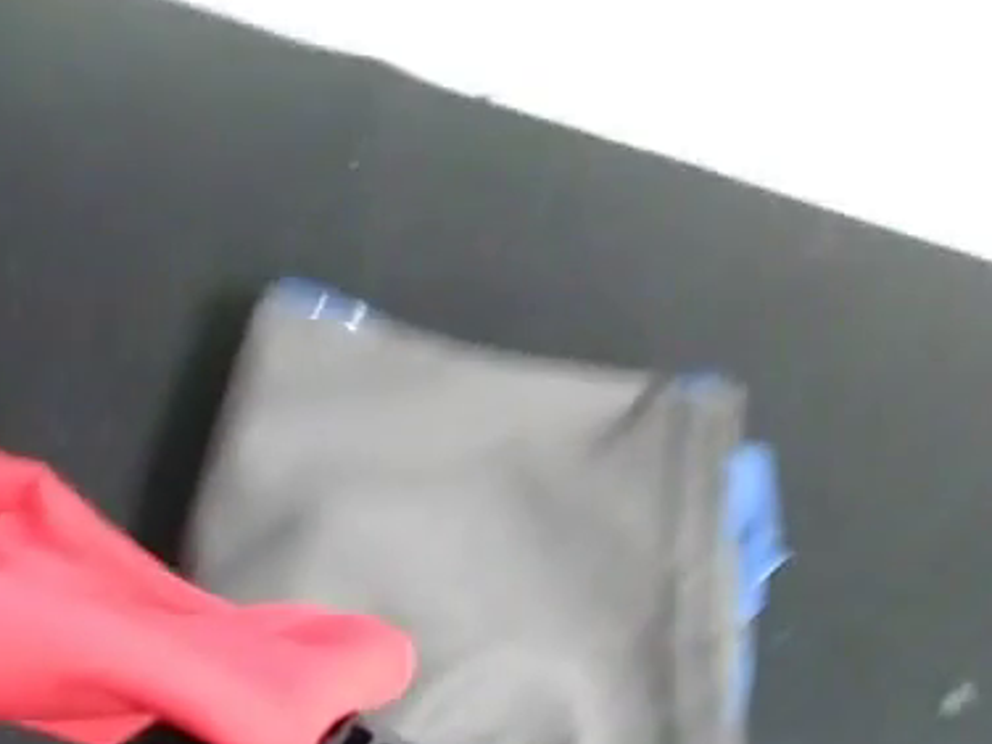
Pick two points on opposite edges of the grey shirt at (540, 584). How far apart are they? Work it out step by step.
True size ~ 18.3 cm
Opposite edges: (194, 506), (753, 632)
Size in pixels = sqrt((753 - 194)**2 + (632 - 506)**2) = 573 px
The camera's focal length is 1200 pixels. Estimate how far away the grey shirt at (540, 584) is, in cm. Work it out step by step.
Distance = focal length * true size / size in pixels = 1200 * 18.3 / 573 = 38.3 cm
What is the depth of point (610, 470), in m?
0.402
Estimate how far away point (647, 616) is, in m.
0.382
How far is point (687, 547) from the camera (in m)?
0.392
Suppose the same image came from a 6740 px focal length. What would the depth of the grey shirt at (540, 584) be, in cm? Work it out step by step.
Distance = focal length * true size / size in pixels = 6740 * 18.3 / 573 = 215.3 cm
